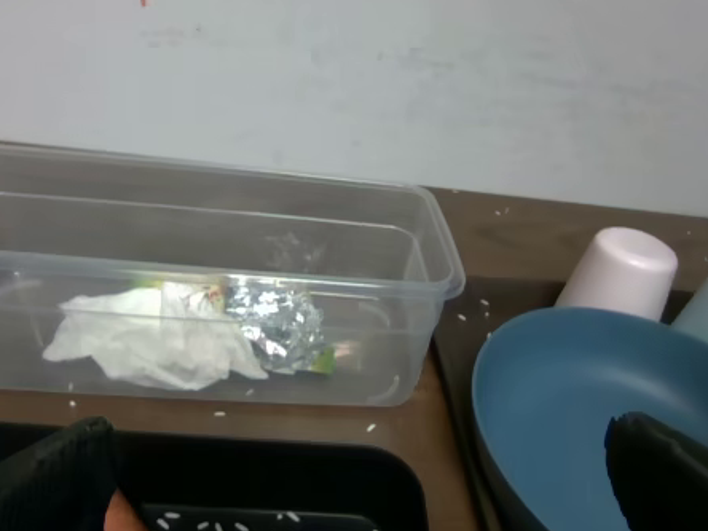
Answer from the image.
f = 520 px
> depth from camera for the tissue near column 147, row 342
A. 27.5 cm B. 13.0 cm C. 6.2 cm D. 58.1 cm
A.
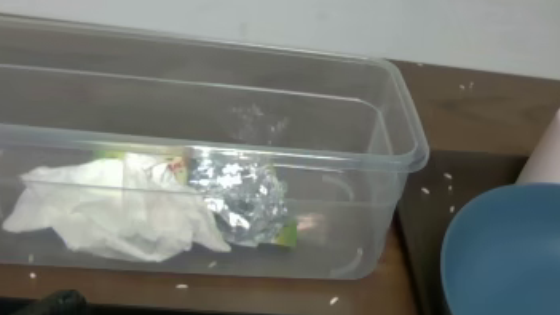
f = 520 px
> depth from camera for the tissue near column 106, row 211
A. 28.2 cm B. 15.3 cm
A.
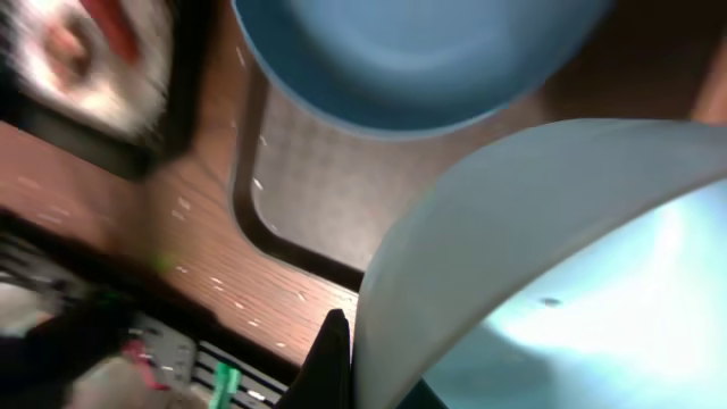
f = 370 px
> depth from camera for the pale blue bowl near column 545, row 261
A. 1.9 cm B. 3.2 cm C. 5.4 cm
C.
